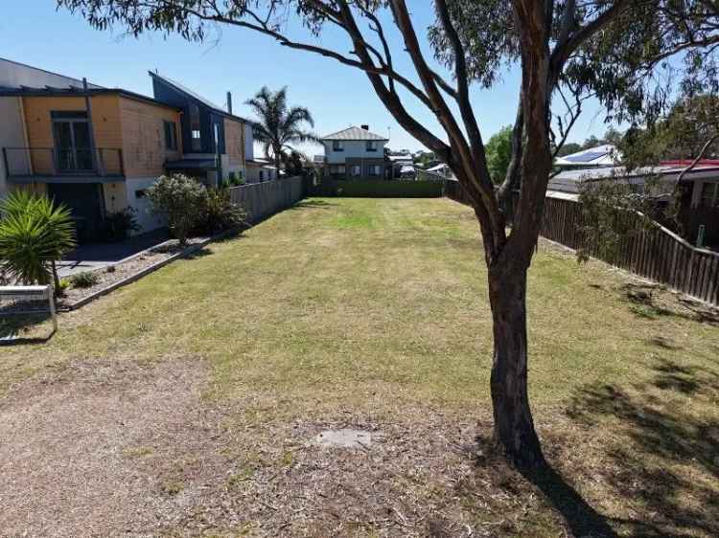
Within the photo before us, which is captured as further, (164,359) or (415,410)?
(164,359)

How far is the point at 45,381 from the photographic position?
6.21 meters

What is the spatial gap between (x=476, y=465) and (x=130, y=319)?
683 cm

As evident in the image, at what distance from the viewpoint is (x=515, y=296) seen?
4453 millimetres

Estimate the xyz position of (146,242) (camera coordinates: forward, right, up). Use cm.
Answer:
(1725, -762, 94)

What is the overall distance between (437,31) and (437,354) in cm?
496

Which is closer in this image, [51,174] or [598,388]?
[598,388]

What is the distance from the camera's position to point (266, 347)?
7.43 m

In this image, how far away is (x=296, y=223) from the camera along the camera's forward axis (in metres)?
23.0

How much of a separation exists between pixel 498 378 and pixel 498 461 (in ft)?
2.51

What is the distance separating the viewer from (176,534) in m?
3.61

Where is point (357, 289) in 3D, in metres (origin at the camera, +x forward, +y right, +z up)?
(11.04, -0.05, -0.47)

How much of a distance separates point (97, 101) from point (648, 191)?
60.5 feet

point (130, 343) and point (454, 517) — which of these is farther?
point (130, 343)

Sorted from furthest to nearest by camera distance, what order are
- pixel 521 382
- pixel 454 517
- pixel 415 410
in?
pixel 415 410 → pixel 521 382 → pixel 454 517

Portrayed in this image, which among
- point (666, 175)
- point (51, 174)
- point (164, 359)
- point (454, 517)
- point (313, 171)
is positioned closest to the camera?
point (454, 517)

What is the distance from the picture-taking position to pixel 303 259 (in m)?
14.5

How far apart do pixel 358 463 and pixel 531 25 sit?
4.00m

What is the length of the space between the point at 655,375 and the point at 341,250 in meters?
10.8

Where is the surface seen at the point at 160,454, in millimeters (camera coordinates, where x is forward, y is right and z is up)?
(4617, -1903, -1774)

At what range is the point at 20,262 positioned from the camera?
9281 millimetres

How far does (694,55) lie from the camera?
975 cm

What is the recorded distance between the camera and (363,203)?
34.9 metres
